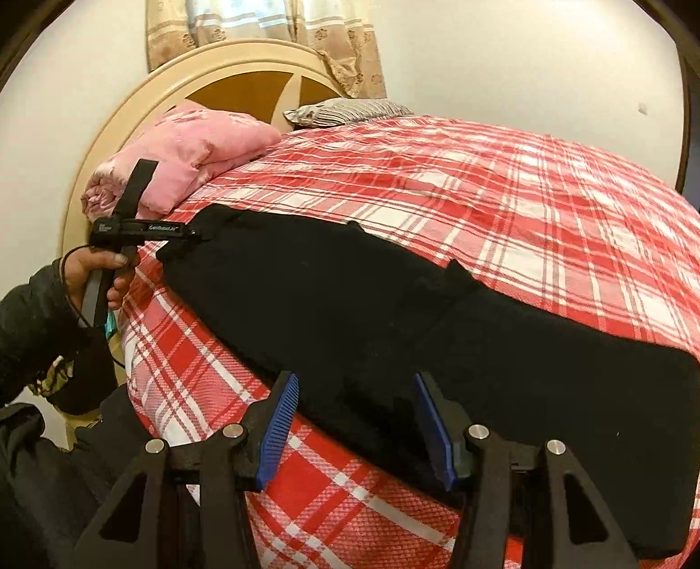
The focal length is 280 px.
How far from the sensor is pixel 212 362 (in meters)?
0.203

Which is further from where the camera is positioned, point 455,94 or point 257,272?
point 455,94

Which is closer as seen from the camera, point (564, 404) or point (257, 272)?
point (564, 404)

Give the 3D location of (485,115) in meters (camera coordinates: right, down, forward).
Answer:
(1.005, -1.295, 1.613)

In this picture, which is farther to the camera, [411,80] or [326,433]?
[411,80]

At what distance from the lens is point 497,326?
0.161 meters

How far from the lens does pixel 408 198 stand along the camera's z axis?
36.5 cm

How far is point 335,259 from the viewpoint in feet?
0.806

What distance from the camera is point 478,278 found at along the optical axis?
0.752 ft

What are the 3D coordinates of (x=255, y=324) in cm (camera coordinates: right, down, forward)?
(-7.7, 3.1, 21.3)

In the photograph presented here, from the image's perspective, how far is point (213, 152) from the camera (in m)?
0.588

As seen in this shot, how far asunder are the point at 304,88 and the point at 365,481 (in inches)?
60.43

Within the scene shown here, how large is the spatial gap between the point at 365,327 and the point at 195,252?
25.4 cm

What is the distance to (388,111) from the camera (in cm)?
122.9

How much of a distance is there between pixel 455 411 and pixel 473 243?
22.7cm

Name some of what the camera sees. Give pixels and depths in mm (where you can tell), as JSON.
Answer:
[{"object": "round headboard", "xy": [138, 112]}, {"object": "red plaid bed", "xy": [530, 211], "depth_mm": 322}]

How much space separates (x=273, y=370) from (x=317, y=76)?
1.540m

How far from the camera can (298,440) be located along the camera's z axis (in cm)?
14.5
